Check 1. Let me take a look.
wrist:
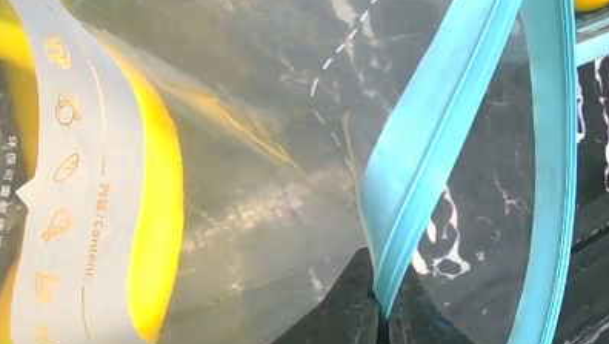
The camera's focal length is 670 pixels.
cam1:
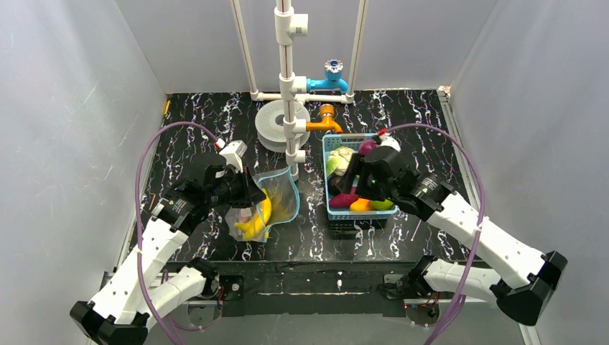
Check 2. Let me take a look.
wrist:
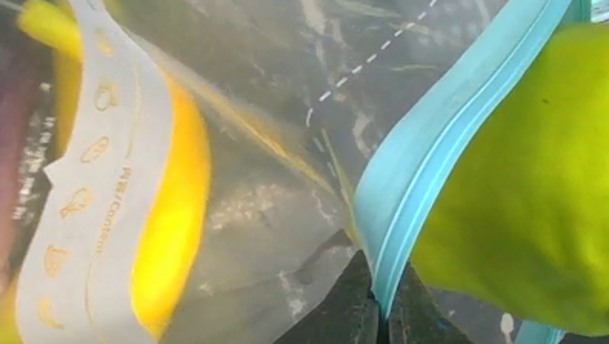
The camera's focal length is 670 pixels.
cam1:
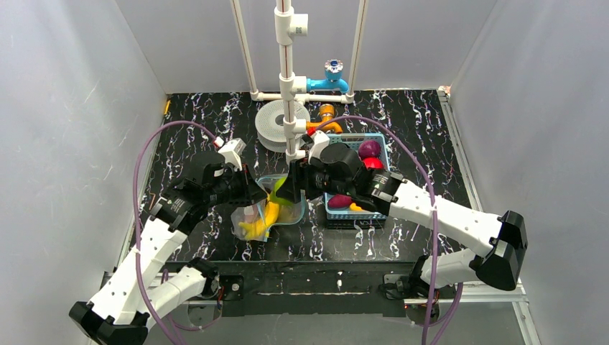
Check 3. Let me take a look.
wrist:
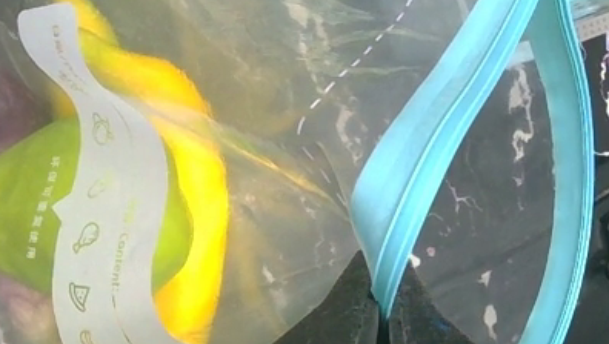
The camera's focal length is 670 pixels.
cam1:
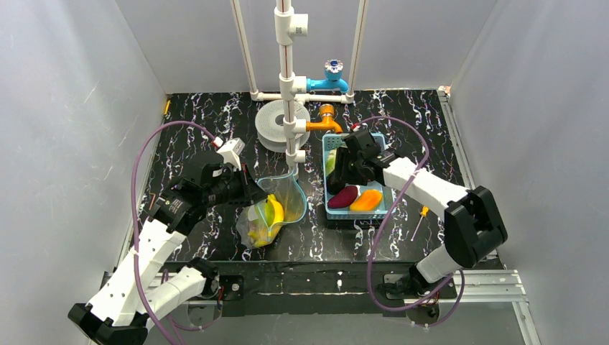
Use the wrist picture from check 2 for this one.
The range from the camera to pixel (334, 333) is 9 centimetres.
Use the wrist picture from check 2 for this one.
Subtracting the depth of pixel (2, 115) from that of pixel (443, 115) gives -16 centimetres.
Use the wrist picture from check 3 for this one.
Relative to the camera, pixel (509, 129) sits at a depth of 46 centimetres.
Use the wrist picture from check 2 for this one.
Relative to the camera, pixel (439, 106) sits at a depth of 13 centimetres.
